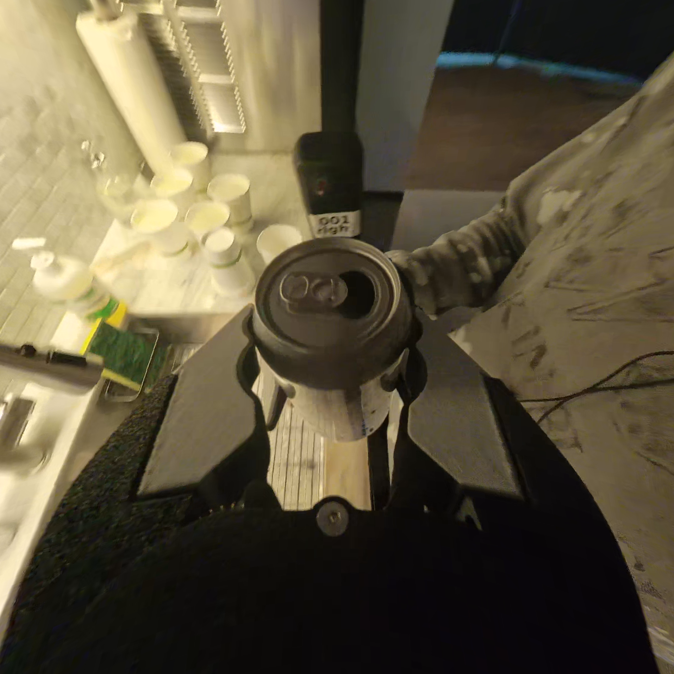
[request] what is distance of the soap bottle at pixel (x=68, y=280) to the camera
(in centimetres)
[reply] The soap bottle at pixel (x=68, y=280) sits about 47.5 cm away.
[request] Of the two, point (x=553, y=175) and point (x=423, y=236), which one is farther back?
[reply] Point (x=423, y=236) is further away.
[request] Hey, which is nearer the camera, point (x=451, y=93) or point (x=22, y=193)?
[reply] I'd say point (x=22, y=193).
